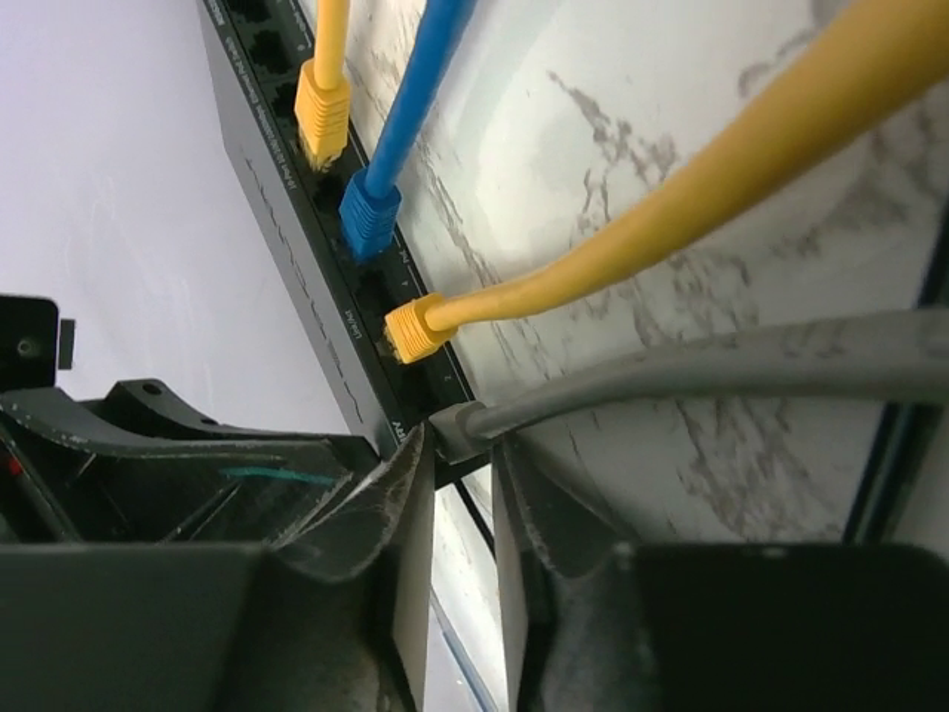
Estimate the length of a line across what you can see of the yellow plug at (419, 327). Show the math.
Actual span: about 1.2 cm
Endpoints: (408, 302), (430, 353)
Apparent span = sqrt((430 - 408)^2 + (353 - 302)^2) = 56 px
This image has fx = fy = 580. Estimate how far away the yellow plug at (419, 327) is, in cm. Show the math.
Distance from the camera = focal length * actual span / apparent span = 580 * 1.2 / 56 = 12.4 cm
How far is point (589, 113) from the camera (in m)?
0.069
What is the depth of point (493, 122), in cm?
9.1
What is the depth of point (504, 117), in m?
0.087
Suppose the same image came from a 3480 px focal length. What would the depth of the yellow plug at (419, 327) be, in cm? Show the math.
Distance from the camera = focal length * actual span / apparent span = 3480 * 1.2 / 56 = 74.6 cm
